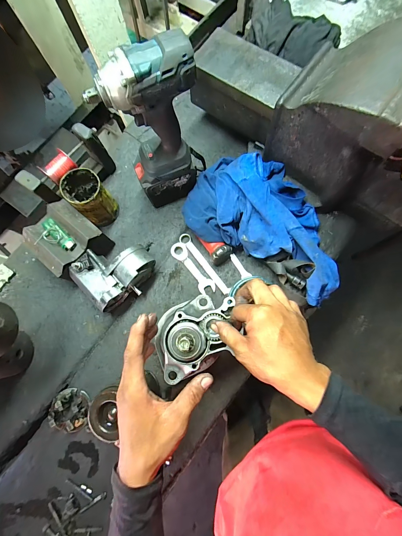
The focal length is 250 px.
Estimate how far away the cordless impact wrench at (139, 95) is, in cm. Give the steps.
Opposite edges: (157, 33), (157, 208)
Physical span across the line of sight: about 30.5 cm
Span in pixels = 208 - 33 = 175 px
Depth = focal length * physical span / span in pixels = 250 * 30.5 / 175 = 43.6 cm
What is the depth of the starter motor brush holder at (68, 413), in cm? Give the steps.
Opposite edges: (68, 387), (68, 433)
Physical span across the line of sight: about 8.8 cm
Span in pixels = 433 - 387 = 46 px
Depth = focal length * physical span / span in pixels = 250 * 8.8 / 46 = 47.8 cm
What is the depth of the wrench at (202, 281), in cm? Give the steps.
Opposite edges: (176, 243), (214, 292)
Physical span across the line of sight: about 13.3 cm
Span in pixels = sqrt((214 - 176)^2 + (292 - 243)^2) = 62 px
Depth = focal length * physical span / span in pixels = 250 * 13.3 / 62 = 53.6 cm
